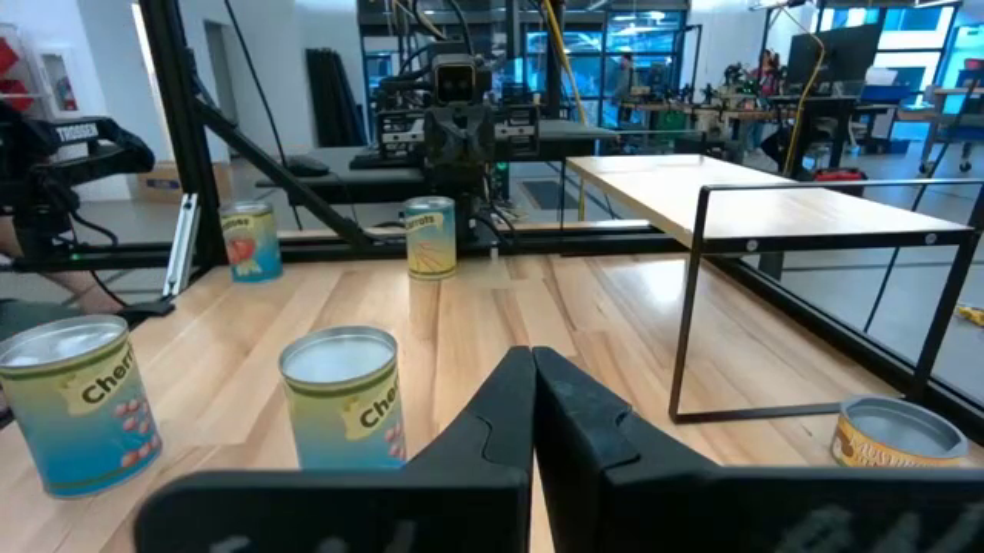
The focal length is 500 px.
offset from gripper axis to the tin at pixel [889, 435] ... 0.253 meters right, 0.153 meters down
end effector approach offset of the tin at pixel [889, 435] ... 0.172 meters
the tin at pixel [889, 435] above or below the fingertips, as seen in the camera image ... below
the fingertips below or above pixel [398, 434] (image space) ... above
